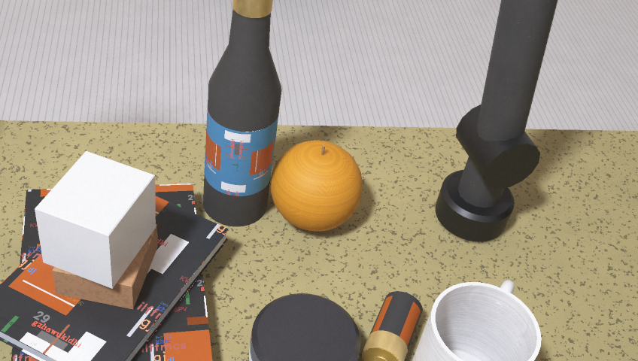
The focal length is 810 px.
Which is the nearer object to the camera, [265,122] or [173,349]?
[173,349]

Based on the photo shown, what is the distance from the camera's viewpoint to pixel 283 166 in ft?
2.34

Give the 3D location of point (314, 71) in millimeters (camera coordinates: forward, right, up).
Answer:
(1952, -10, 263)

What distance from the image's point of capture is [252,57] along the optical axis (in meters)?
0.63

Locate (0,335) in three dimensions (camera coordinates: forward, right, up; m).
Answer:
(0.598, -0.234, -0.114)

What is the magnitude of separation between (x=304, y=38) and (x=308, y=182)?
4.570ft

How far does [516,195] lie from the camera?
82.2cm

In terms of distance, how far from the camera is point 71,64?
1.85 m

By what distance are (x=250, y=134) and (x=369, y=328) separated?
0.19 metres

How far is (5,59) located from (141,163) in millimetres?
1201

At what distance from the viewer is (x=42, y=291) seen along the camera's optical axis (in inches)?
24.32

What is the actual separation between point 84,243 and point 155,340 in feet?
0.33

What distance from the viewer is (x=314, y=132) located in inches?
33.46

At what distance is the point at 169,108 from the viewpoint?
1783mm

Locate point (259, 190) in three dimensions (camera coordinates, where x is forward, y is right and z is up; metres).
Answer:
(0.721, -0.052, -0.009)

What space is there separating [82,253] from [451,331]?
0.958 ft

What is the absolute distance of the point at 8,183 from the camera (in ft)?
2.44

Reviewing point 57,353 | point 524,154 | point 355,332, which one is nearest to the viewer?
point 57,353

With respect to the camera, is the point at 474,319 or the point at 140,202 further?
the point at 474,319

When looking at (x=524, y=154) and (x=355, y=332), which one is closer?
(x=355, y=332)

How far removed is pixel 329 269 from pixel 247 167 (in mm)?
117

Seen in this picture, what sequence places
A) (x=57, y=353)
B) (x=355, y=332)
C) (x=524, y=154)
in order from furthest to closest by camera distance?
1. (x=524, y=154)
2. (x=355, y=332)
3. (x=57, y=353)

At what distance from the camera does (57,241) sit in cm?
57.6
